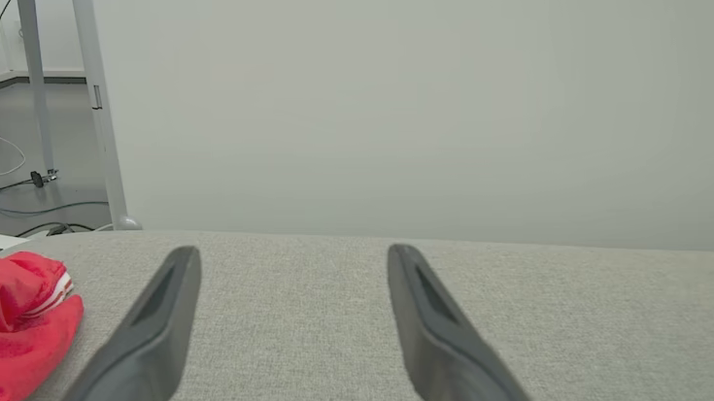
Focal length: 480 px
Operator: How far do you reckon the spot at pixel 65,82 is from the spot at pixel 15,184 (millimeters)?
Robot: 1668
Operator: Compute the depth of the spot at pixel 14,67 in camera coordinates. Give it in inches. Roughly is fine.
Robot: 102
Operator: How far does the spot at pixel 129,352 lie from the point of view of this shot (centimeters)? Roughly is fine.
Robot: 7
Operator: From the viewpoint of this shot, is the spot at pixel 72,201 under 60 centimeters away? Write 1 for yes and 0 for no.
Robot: 0
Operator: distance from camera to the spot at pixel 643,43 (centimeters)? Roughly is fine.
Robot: 63
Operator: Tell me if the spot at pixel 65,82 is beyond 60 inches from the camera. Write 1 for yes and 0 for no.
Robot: 1
